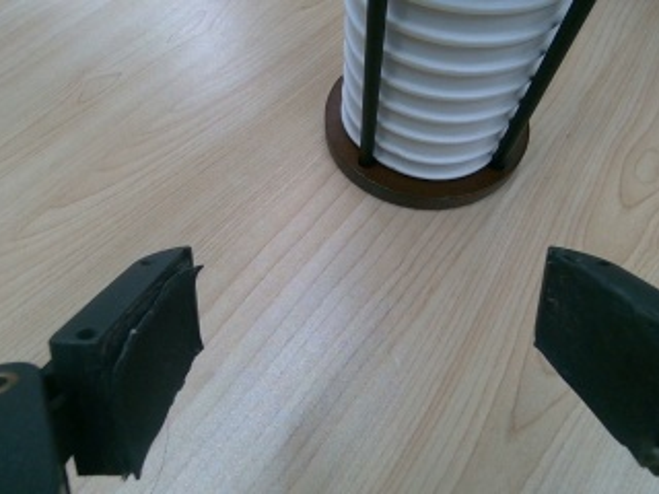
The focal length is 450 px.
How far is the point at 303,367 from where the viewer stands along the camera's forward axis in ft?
0.616

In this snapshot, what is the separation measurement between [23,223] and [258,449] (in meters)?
0.164

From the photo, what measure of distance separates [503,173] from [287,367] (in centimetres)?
13.9

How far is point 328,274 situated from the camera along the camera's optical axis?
0.682 feet

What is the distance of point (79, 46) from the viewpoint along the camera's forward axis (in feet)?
0.934

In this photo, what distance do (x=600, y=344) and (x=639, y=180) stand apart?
19.4 centimetres

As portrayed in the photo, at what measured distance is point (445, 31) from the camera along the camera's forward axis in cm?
15.0

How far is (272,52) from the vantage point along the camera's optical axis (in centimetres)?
28.0

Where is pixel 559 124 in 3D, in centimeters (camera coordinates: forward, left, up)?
(25.0, -12.8, 6.8)

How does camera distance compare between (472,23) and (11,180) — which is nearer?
(472,23)

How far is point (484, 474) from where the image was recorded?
0.551ft

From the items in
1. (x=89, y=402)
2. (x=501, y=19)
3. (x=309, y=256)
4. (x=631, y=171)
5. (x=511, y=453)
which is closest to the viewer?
(x=89, y=402)

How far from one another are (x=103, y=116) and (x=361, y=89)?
0.518 feet

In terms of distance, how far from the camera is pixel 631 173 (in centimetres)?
23.3

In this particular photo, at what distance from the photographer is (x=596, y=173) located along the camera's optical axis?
234 millimetres

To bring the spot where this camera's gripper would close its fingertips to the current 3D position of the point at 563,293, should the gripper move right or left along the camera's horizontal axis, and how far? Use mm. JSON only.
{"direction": "right", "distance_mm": 41}

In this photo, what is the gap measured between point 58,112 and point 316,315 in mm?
198

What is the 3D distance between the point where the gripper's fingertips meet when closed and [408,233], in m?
0.109

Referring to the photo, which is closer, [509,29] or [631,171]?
[509,29]

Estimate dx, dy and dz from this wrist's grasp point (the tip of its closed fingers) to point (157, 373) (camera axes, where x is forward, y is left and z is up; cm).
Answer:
(-3.6, 3.8, -1.5)

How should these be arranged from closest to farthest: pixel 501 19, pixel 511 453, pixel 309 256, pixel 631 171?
pixel 501 19 → pixel 511 453 → pixel 309 256 → pixel 631 171

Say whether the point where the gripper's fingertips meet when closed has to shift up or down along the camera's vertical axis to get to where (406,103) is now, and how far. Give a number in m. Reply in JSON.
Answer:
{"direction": "up", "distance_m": 0.066}

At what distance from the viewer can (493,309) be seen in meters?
0.199

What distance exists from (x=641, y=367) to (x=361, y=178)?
16.4 cm

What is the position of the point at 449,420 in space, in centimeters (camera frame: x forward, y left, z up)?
(17.7, -4.8, -6.9)

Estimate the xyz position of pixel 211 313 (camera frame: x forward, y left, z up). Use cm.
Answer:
(19.9, 5.3, -3.0)

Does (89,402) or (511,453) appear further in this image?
(511,453)
